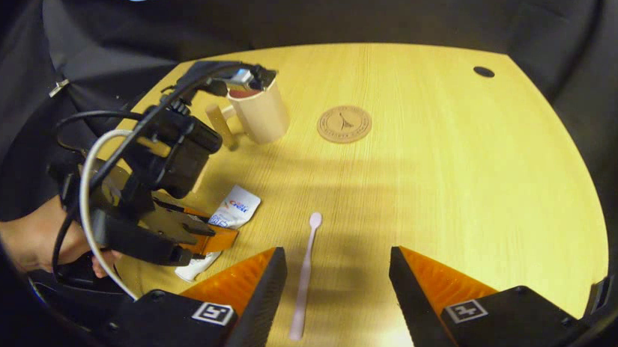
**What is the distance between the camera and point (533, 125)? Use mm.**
292 millimetres

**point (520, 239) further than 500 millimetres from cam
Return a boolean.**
False

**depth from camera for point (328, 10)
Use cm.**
46.2 centimetres

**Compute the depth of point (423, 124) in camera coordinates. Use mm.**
353 millimetres

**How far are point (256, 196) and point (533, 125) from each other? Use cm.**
50.2 centimetres

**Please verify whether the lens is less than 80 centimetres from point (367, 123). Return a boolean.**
True

